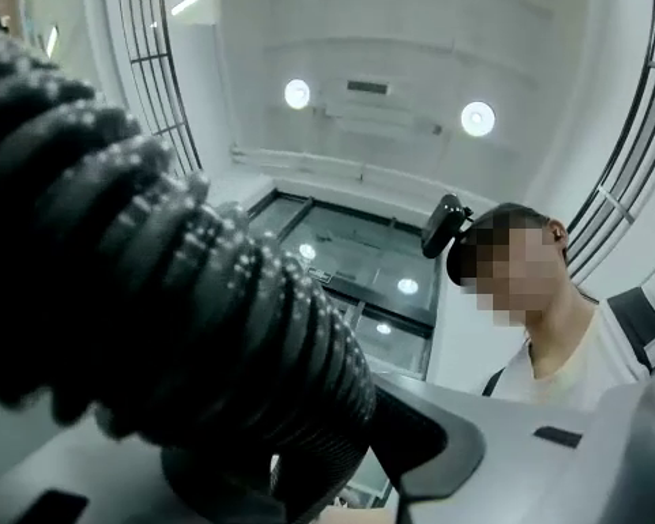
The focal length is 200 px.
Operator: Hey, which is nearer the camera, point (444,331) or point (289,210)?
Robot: When point (444,331) and point (289,210) are compared by distance to the camera, the closer is point (444,331).
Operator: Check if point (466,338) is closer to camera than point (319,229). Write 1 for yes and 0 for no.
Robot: 1
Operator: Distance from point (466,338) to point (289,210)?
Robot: The 3D distance between point (289,210) and point (466,338) comes to 3.81 m.
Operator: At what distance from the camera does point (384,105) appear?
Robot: The distance between the lens and point (384,105) is 3.23 m.
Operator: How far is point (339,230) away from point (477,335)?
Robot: In the real scene, point (339,230) and point (477,335) are separated by 2.75 m, point to point.
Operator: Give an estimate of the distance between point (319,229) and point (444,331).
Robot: Point (319,229) and point (444,331) are 2.69 m apart.
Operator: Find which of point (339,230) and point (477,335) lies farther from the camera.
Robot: In terms of distance to the camera, between point (339,230) and point (477,335) the larger belongs to point (339,230).
